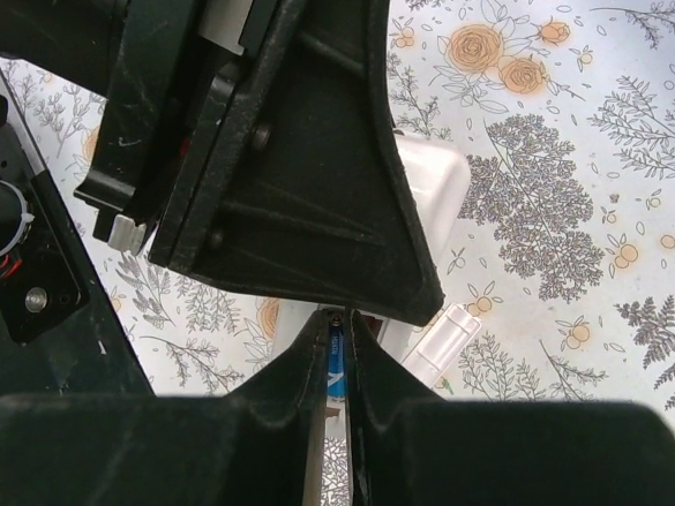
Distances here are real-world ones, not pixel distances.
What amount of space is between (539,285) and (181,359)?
25.3 centimetres

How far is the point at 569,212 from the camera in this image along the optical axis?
0.296 meters

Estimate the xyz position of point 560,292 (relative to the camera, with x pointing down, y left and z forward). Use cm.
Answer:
(2.5, -14.2, 28.7)

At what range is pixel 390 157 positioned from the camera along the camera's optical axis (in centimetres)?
10.6

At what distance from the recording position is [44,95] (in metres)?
0.402

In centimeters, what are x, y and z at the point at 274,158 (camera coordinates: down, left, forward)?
(-2.2, 1.5, 10.8)

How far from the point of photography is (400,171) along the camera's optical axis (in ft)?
0.358

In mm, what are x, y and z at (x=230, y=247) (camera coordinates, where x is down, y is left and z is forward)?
(-1, 28, 119)

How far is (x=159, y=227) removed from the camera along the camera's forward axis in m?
0.103

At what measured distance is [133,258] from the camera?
0.352 metres

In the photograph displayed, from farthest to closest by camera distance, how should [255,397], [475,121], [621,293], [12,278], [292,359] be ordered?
[12,278], [475,121], [621,293], [292,359], [255,397]

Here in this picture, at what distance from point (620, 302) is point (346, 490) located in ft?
0.690

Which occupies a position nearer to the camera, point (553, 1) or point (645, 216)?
point (645, 216)

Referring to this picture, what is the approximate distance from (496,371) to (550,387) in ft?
0.110

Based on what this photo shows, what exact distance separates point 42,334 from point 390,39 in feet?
1.169

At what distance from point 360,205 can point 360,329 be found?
1.32 inches

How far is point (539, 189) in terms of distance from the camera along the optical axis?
0.992 ft

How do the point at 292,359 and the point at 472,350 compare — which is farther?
the point at 472,350

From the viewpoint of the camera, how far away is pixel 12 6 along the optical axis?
0.294 feet

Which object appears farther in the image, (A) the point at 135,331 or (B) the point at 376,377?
(A) the point at 135,331

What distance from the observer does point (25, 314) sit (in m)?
0.358

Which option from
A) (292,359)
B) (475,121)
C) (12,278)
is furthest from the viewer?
(12,278)

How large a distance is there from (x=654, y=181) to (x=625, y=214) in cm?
2.9
